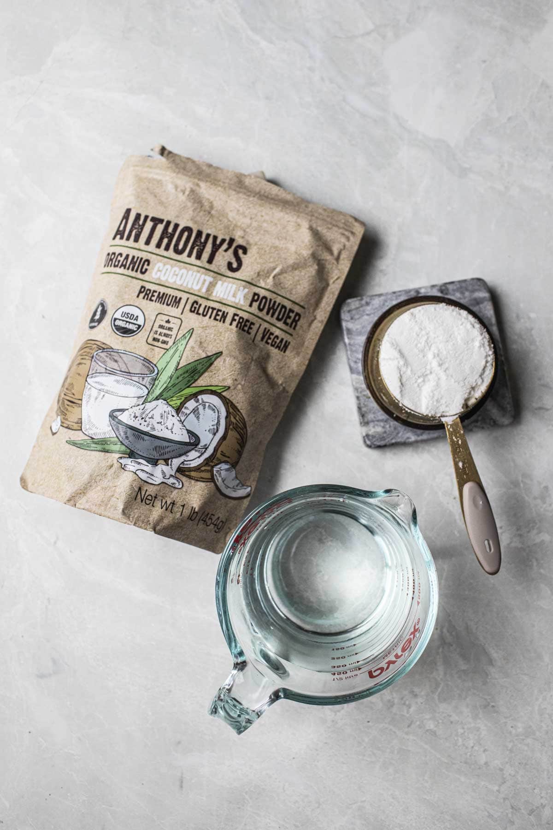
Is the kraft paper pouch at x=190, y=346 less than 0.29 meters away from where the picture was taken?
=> Nope.
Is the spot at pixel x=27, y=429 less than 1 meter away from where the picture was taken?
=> Yep.
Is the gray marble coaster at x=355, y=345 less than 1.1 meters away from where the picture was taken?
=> Yep.
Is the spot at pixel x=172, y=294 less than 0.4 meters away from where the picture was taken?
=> Nope.
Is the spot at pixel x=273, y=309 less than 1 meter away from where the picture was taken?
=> Yep.
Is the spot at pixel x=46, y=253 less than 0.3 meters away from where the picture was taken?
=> Nope.
